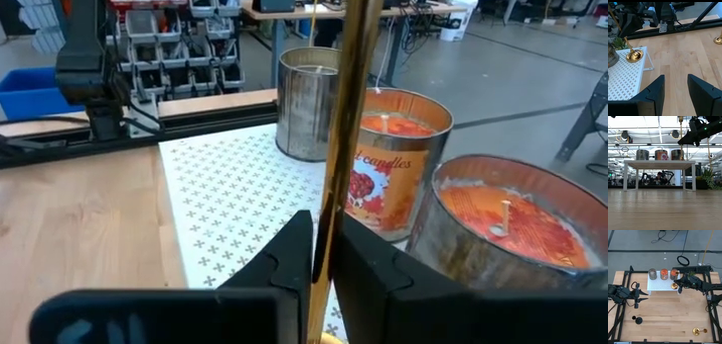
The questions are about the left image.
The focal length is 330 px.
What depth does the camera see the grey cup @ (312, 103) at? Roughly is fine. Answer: 281 millimetres
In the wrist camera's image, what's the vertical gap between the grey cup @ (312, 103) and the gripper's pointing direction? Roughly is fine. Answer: 8 millimetres up
